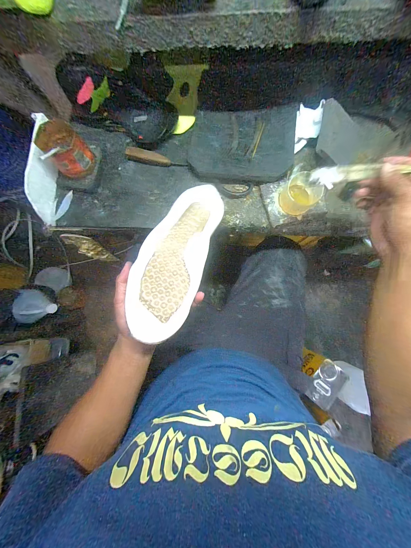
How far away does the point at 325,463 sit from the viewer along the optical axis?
0.19 metres

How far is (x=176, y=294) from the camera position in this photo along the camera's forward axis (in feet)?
1.04

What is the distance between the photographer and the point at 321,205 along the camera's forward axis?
407 mm

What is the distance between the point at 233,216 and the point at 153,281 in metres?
0.23

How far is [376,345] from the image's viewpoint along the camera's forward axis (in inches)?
11.98

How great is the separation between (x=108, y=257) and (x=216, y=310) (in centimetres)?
37.8

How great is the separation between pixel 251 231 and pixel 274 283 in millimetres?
138

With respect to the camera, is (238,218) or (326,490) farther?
(238,218)

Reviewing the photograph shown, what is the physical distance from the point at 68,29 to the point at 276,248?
1.759 ft

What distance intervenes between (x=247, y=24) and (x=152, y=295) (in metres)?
0.57

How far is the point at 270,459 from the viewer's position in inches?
7.55

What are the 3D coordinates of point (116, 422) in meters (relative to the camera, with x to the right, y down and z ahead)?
(-0.139, 0.231, 0.301)

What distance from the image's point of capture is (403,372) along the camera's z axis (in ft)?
0.91

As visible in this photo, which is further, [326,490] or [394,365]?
[394,365]

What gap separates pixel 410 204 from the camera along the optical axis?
26.5cm

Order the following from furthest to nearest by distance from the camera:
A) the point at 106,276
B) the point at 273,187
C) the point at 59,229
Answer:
the point at 106,276, the point at 59,229, the point at 273,187

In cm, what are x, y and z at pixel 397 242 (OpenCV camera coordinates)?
(27.6, -4.5, 27.7)

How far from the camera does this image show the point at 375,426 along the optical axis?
0.29 metres

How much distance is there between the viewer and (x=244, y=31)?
0.40 m

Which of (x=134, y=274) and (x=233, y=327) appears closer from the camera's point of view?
(x=134, y=274)

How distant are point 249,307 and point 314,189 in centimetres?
28.9

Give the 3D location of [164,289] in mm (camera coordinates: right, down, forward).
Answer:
(-66, 25, 315)

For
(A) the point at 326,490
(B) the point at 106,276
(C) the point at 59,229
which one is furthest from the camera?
(B) the point at 106,276
